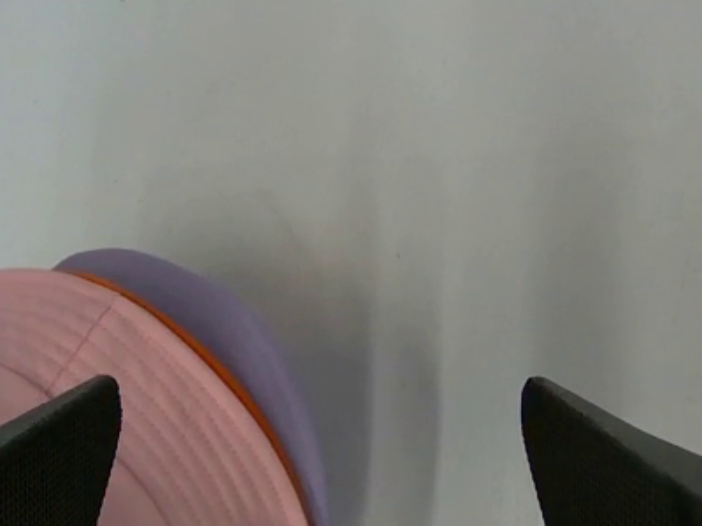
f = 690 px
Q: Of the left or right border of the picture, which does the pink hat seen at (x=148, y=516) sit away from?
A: Right
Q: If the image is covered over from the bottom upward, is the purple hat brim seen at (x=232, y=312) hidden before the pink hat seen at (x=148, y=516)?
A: No
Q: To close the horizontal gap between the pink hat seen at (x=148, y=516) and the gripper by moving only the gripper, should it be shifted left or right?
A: Left
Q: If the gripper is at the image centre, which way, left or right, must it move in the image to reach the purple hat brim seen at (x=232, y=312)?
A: Left
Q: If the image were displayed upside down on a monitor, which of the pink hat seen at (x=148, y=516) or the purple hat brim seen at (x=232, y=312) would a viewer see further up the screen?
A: The pink hat
